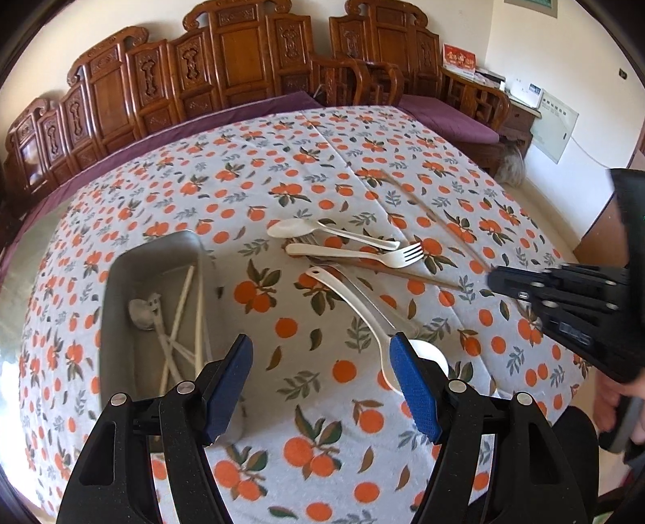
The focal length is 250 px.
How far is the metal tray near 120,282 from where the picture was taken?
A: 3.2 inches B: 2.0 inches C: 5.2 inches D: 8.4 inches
D: 8.4 inches
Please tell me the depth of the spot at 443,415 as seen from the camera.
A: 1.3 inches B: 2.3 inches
B: 2.3 inches
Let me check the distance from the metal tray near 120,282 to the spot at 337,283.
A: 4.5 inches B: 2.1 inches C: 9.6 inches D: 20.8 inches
C: 9.6 inches
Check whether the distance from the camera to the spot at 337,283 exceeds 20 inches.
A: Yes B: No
B: No
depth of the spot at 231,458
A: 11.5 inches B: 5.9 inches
B: 5.9 inches
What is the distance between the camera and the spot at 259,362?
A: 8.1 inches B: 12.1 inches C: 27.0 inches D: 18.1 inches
A: 8.1 inches
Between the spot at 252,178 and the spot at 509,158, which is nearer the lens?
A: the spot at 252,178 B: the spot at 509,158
A: the spot at 252,178
